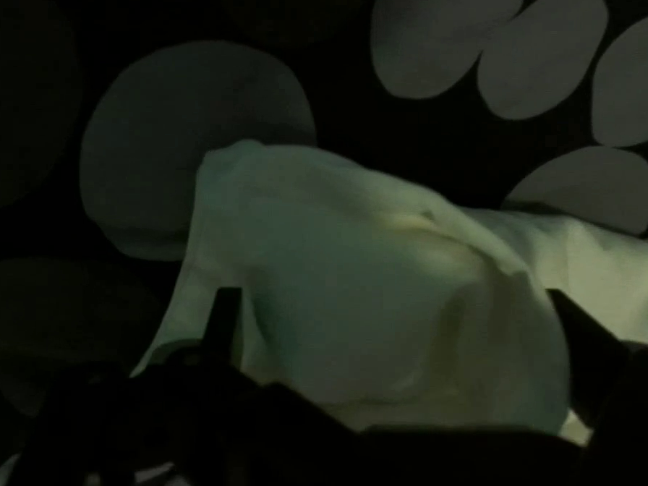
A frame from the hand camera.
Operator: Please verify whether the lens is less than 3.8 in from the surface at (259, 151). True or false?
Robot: False
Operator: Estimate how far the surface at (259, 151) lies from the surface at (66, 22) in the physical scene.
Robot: 2.8 in
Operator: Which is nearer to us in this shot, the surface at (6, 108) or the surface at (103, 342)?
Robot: The surface at (6, 108)
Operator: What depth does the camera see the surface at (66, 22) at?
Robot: 6.3 in
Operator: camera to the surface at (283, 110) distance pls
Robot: 7.2 in
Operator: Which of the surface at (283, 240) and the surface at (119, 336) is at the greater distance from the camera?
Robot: The surface at (119, 336)
